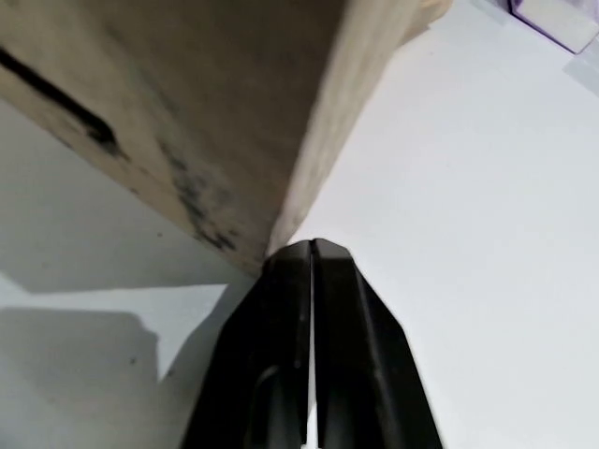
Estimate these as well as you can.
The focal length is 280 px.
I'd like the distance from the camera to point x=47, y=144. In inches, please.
3.7
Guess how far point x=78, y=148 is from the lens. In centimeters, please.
9.3
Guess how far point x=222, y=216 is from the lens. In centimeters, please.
7.9
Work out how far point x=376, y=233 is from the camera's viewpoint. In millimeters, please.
108
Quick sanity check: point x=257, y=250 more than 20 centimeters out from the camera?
No.
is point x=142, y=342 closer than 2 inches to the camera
No.
